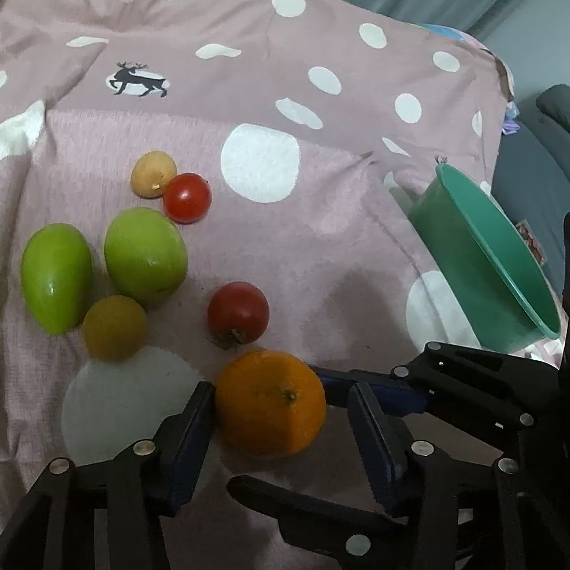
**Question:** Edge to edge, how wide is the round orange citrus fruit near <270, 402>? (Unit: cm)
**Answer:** 4.1

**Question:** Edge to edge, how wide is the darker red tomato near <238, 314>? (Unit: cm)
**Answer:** 2.9

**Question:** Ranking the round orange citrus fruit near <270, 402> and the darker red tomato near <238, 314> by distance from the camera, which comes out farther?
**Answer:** darker red tomato

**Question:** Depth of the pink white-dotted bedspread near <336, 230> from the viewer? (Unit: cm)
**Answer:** 22.3

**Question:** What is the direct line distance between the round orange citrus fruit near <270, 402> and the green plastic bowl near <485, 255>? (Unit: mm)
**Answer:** 180

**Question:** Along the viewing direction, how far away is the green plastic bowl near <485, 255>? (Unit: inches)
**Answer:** 7.0

